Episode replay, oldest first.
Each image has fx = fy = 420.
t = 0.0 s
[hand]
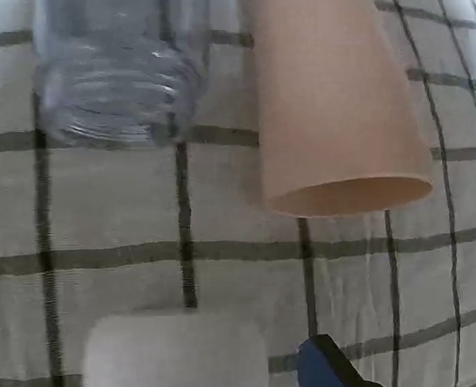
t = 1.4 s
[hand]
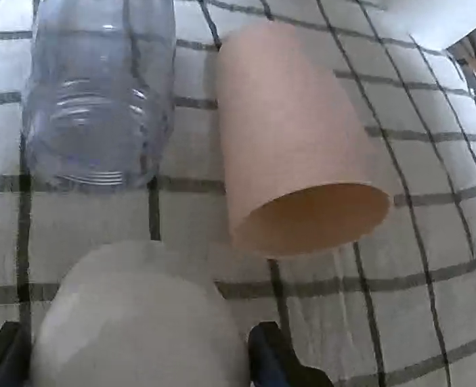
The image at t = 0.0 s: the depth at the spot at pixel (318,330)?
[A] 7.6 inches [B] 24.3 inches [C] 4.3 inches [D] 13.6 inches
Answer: A
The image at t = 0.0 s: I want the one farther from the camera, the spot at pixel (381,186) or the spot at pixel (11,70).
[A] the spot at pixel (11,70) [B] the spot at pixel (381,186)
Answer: B
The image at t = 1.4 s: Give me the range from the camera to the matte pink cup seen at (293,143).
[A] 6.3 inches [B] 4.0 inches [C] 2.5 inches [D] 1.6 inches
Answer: A
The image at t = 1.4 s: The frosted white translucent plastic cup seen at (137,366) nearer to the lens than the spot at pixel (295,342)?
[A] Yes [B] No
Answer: A
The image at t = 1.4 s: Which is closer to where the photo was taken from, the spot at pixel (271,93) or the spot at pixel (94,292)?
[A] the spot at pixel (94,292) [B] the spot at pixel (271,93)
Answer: A
